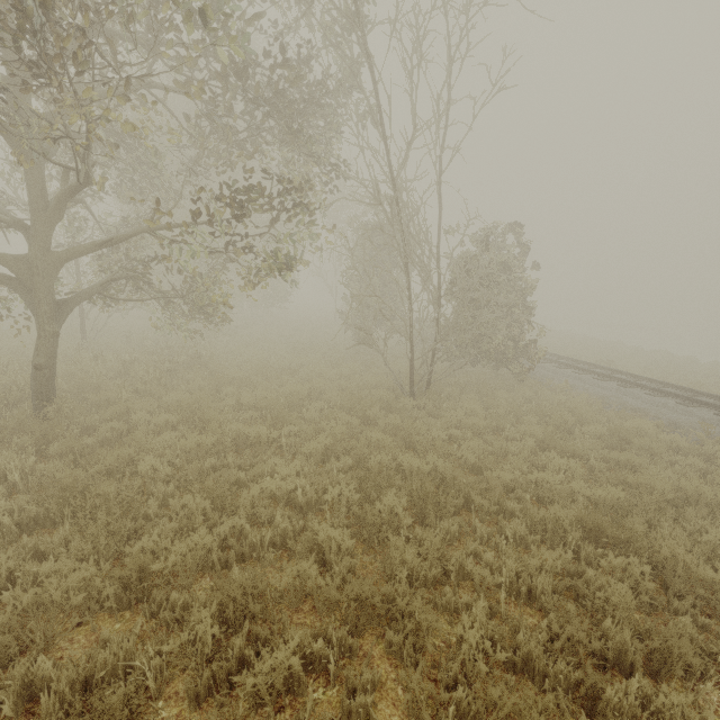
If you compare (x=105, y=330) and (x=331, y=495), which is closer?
(x=331, y=495)

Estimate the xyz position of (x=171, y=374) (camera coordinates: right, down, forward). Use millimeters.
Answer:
(-5901, 440, 11273)

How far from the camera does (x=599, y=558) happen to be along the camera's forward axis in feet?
14.3

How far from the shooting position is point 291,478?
19.0ft

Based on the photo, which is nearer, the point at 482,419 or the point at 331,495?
the point at 331,495

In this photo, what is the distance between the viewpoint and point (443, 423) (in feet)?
28.1

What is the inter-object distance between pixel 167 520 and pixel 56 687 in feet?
7.00

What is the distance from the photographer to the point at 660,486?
6234 mm

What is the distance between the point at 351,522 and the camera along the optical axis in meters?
5.12

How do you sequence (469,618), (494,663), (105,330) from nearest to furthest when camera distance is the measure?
(494,663)
(469,618)
(105,330)

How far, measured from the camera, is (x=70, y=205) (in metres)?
8.81

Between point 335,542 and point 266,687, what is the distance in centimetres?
157

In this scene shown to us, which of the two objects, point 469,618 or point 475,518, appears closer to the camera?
point 469,618

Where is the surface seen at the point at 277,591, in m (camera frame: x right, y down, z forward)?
(-0.91, 2.56, 3.98)

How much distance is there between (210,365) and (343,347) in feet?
21.0

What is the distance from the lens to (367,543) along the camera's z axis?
15.8ft

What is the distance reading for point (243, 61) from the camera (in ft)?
21.0

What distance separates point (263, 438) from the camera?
6.87 m

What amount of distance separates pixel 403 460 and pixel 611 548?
3.23 m

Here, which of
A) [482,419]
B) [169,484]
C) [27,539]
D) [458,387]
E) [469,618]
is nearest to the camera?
[469,618]

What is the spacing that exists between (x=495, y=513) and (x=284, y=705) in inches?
161

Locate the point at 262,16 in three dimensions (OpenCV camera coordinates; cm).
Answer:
(-160, -567, 594)

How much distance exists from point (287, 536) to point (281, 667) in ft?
6.00
